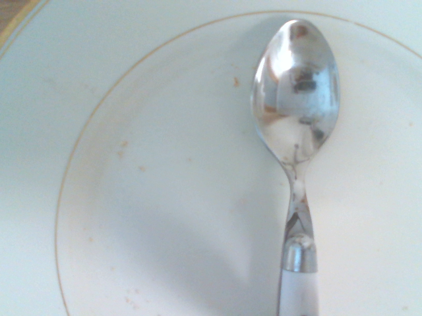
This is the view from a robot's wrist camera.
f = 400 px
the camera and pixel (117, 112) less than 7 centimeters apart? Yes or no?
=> No
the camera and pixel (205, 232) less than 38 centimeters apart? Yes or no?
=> Yes
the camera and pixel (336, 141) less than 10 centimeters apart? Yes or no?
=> No
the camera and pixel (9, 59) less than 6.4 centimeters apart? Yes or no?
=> No
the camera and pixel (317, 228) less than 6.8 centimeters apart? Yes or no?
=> No
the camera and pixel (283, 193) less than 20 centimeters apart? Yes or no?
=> Yes
